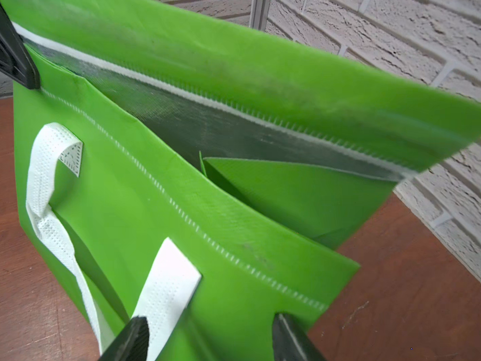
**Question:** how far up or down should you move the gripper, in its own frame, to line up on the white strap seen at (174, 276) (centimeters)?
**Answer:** Up: 0.4 centimeters

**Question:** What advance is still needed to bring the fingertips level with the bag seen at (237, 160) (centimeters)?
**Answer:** Roughly 2.7 centimeters

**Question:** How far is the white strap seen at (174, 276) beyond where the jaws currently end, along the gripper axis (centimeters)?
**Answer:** Roughly 2.4 centimeters

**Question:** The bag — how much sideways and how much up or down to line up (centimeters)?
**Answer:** Right: 1.0 centimeters, up: 6.0 centimeters

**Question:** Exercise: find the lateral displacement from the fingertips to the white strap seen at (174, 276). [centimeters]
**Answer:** Left: 2.0 centimeters

